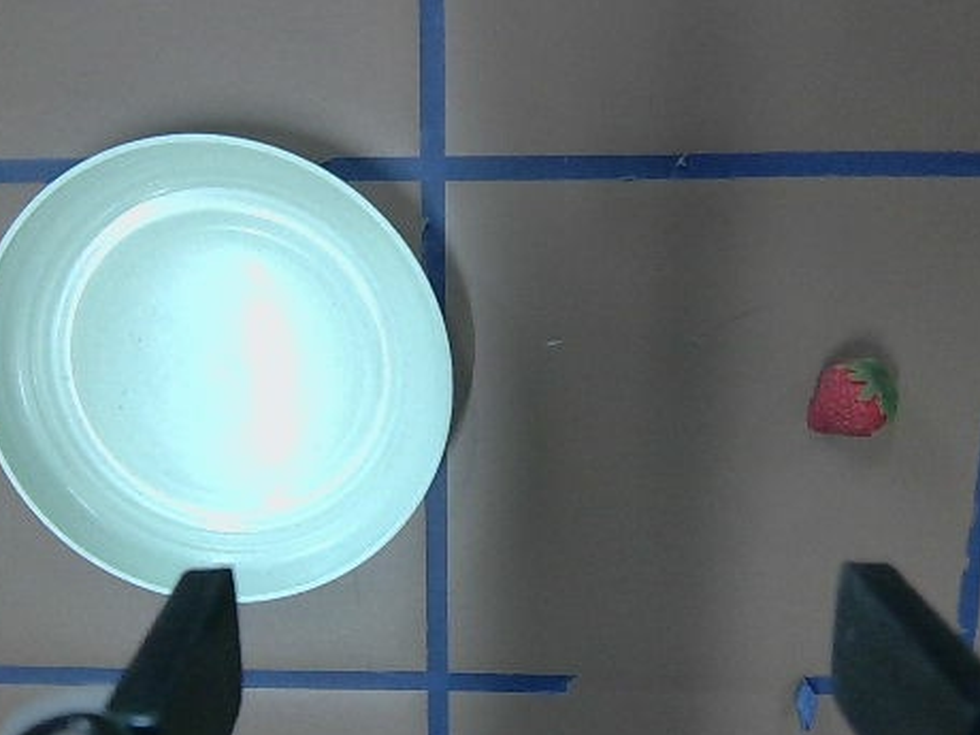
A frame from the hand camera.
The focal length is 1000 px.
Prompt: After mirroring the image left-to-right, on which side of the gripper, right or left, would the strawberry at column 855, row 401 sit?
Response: left

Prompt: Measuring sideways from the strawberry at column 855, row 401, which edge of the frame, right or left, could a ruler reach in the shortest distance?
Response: right

